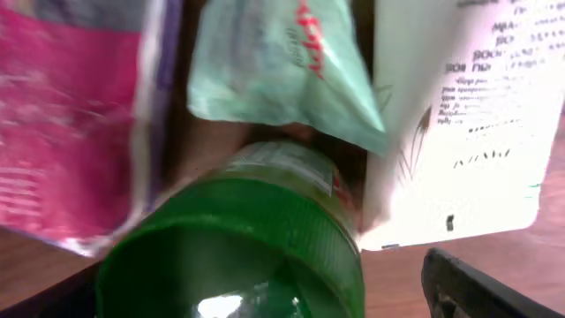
Give me the side offset to the white printed pack, measured from the fingertips. Answer: 0.056 m right or so.
distance gripper fingertips→the mint-green pouch? Answer: The mint-green pouch is 0.062 m away.
how far till the fingertips are even with the white printed pack Answer: Roughly 0.010 m.
